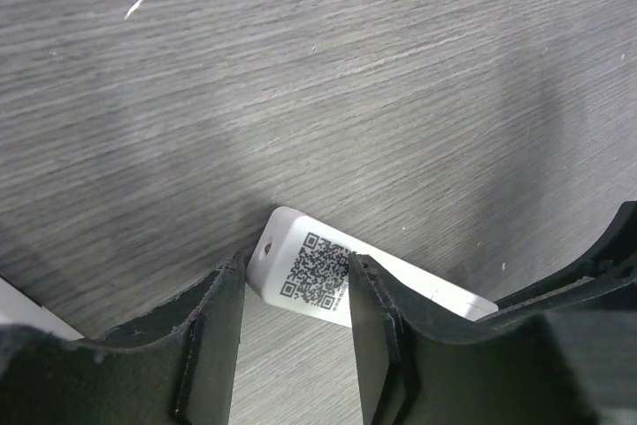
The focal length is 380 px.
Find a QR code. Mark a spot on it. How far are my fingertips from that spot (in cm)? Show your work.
Where the fingertips would meet: pixel (302, 260), depth ~ 14.9 cm
QR code: pixel (314, 285), depth ~ 14.8 cm
Forward = object depth - fingertip depth = 14.8 - 14.9 = -0.1 cm
Right of the fingertips ~ 0.5 cm
Down from the fingertips ~ 1.0 cm
Distance = sqrt(forward**2 + right**2 + down**2) = sqrt((-0.1)**2 + 0.5**2 + 1.0**2) = 1.1 cm
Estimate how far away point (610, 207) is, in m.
0.303
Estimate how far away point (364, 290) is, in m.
0.106
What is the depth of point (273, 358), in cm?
17.0
